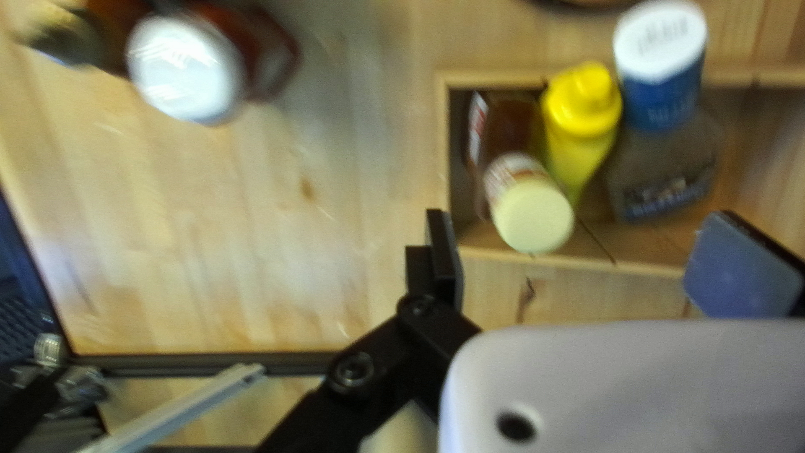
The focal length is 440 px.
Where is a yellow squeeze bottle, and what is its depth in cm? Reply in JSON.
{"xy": [582, 104], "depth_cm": 23.9}
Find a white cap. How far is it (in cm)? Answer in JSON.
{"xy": [185, 60], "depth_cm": 23.8}
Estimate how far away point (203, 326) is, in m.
0.504
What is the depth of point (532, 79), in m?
0.305
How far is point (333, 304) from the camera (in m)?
0.486
